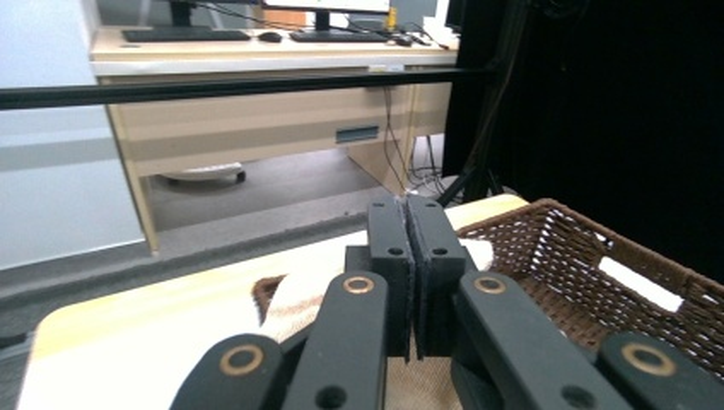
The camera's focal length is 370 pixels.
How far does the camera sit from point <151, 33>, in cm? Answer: 139.8 centimetres.
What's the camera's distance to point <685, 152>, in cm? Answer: 105.9 centimetres.
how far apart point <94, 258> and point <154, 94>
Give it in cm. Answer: 77.2 centimetres.
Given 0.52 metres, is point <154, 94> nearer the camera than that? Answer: No.
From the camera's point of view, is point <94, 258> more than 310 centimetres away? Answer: No.
